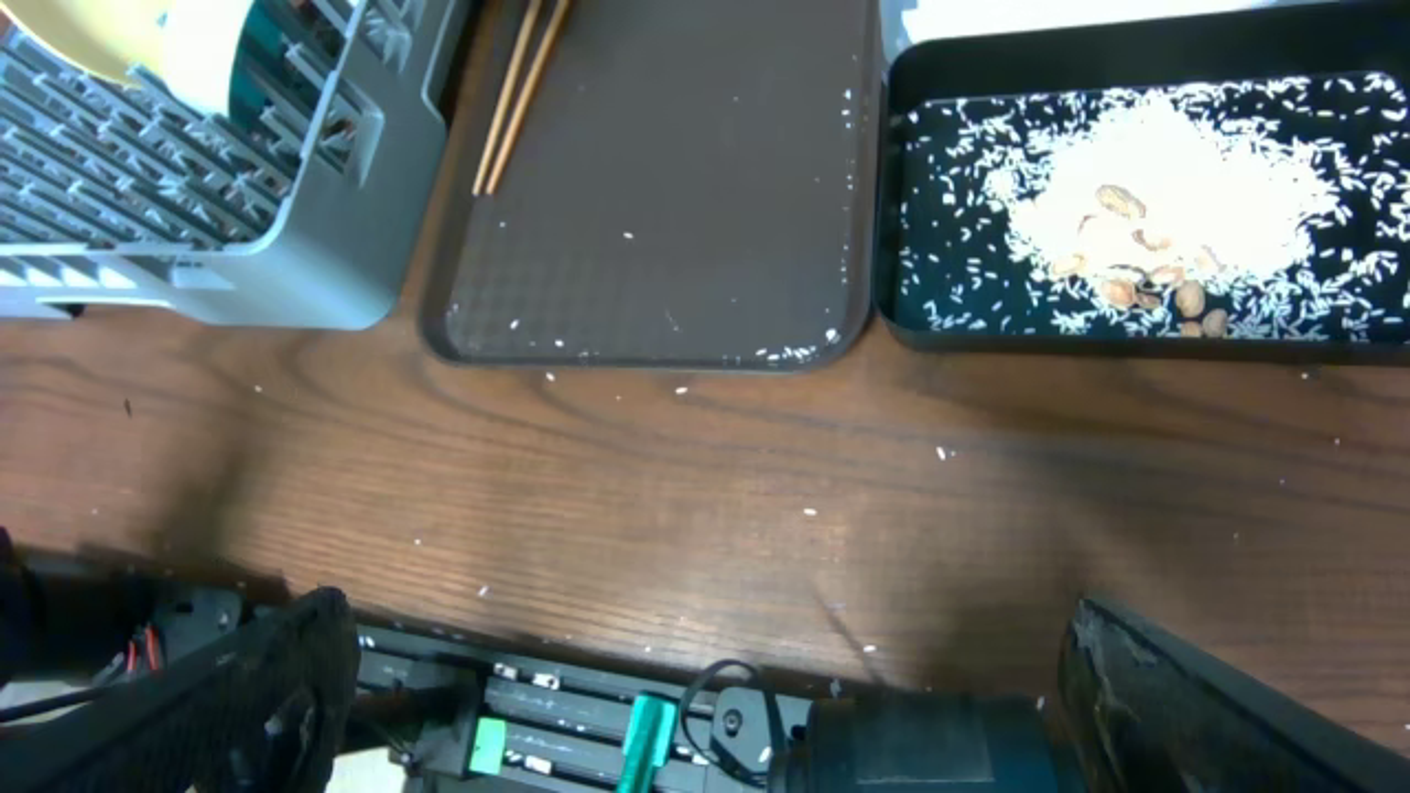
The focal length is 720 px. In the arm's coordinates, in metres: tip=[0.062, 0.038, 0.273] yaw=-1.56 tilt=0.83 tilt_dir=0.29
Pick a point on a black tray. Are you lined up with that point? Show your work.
Black tray: at (948, 263)
Going straight down, the gripper lands at: (866, 662)
Offset right in the picture ≈ 0.061 m
Offset up in the picture ≈ 0.209 m
Picture right, in the arm's axes = (cos(yaw), sin(yaw)) = (cos(-1.56), sin(-1.56)) = (0.011, -1.000)
Picture up, in the arm's axes = (-sin(yaw), cos(yaw)) = (1.000, 0.011)
Move = offset right * picture right + offset up * picture up = 0.061 * (0.011, -1.000) + 0.209 * (1.000, 0.011) = (0.210, -0.059) m
Goal = tip + move = (0.062, 0.038) + (0.210, -0.059) = (0.272, -0.021) m
Length of the move = sqrt(0.210^2 + (-0.059)^2) = 0.218 m
Lined up (within 0.02 m)? 0.218 >= 0.02, so no
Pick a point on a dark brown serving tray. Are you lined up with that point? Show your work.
Dark brown serving tray: at (664, 250)
Going straight down, the gripper lands at: (866, 662)
Offset right in the picture ≈ -0.107 m
Offset up in the picture ≈ 0.246 m
Picture right, in the arm's axes = (cos(yaw), sin(yaw)) = (cos(-1.56), sin(-1.56)) = (0.011, -1.000)
Picture up, in the arm's axes = (-sin(yaw), cos(yaw)) = (1.000, 0.011)
Move = offset right * picture right + offset up * picture up = -0.107 * (0.011, -1.000) + 0.246 * (1.000, 0.011) = (0.245, 0.110) m
Goal = tip + move = (0.062, 0.038) + (0.245, 0.110) = (0.307, 0.148) m
Length of the move = sqrt(0.245^2 + 0.110^2) = 0.269 m
Lined up (within 0.02 m)? 0.269 >= 0.02, so no
